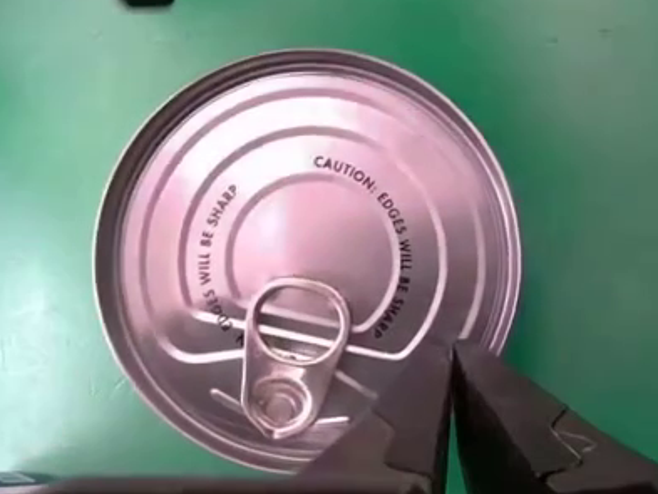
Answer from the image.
What is the depth value of the surface at x=514, y=9?
=> About 15.9 cm.
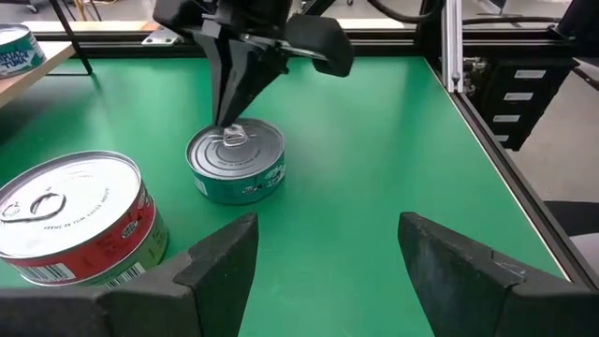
What is the depth value of the surface at x=33, y=257?
=> About 15.4 cm.
